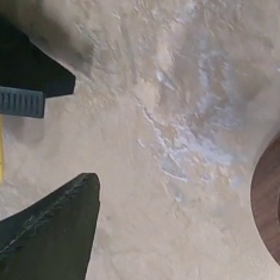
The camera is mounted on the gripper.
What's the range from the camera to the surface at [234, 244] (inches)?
Roughly 7.6 inches from the viewpoint.
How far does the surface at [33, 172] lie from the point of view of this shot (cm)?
The depth is 26.4 centimetres.
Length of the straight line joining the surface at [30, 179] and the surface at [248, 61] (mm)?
It's about 168 millimetres.
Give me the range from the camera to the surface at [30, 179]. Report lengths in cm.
That's 27.1 centimetres.
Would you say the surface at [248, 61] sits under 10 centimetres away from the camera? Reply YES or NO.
NO.
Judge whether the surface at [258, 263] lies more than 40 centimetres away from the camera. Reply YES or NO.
NO.
